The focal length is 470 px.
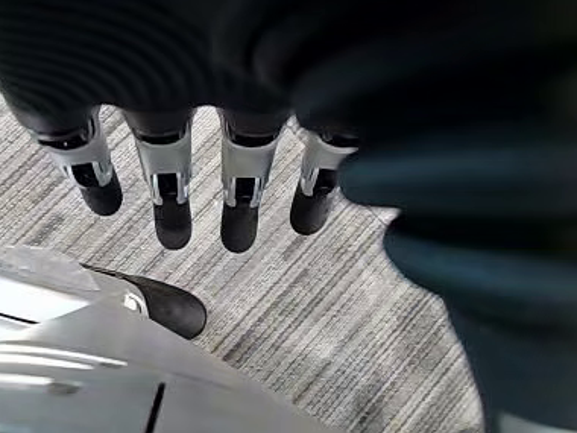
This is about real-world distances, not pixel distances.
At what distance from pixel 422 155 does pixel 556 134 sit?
12 mm

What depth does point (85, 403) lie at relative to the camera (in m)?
0.111

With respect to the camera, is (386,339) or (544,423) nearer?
(544,423)

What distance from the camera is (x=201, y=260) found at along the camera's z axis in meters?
0.510

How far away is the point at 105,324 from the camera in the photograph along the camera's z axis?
17.8cm

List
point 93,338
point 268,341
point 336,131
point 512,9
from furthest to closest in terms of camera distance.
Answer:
point 268,341 → point 93,338 → point 336,131 → point 512,9

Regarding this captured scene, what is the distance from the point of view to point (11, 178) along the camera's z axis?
1.661ft

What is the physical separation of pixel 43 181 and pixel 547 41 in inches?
21.72

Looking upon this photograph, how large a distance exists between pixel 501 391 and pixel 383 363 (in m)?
0.490

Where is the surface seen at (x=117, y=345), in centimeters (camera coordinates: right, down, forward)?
(-5.7, 4.3, 14.8)

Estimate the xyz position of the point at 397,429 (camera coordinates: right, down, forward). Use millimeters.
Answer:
(120, 234, 512)

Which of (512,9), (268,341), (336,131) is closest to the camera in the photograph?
(512,9)

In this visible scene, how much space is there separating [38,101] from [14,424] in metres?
0.068

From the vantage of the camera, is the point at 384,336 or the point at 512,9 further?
the point at 384,336

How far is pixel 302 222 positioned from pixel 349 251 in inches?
14.28

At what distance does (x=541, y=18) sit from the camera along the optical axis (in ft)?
0.149

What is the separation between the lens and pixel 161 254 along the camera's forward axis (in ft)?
1.663

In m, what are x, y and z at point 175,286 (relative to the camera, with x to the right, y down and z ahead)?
(-0.123, 0.074, 0.498)

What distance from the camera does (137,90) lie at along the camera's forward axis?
76 mm

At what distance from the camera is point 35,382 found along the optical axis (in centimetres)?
11.8

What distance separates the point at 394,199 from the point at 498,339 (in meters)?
0.021

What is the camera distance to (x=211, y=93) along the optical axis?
7.7 centimetres

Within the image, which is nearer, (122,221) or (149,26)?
(149,26)
